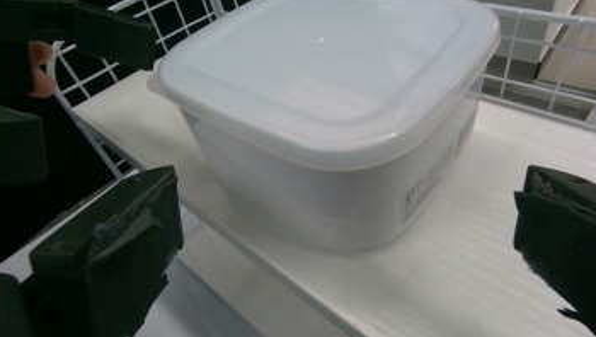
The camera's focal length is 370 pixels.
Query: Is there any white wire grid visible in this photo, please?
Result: Yes, there is.
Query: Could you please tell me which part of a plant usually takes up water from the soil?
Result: The roots
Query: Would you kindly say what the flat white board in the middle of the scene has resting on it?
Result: A plastic container with a lid is resting on the board.
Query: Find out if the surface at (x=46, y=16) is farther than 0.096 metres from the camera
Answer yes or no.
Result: yes
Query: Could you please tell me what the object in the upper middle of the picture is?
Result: A white lidded plastic container
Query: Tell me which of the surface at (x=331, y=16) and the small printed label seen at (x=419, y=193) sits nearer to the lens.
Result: the small printed label seen at (x=419, y=193)
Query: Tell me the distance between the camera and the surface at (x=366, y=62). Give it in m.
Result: approx. 0.140 metres
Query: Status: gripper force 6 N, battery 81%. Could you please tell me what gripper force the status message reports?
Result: 6 N
